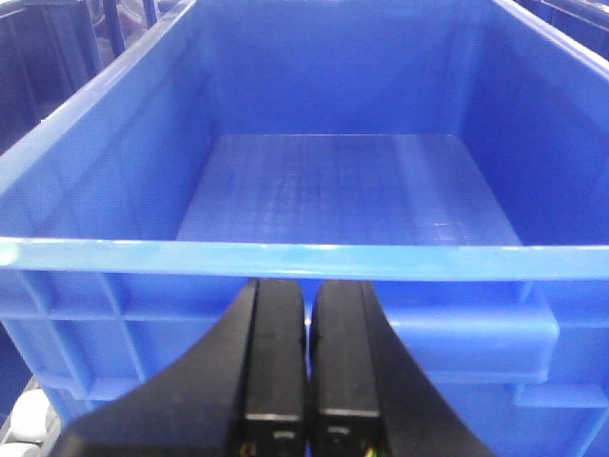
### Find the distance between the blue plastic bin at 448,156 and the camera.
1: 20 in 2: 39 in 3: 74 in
1

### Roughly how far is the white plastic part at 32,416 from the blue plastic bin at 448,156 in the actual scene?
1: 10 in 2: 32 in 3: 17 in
3

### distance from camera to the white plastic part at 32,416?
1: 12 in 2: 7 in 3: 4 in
1

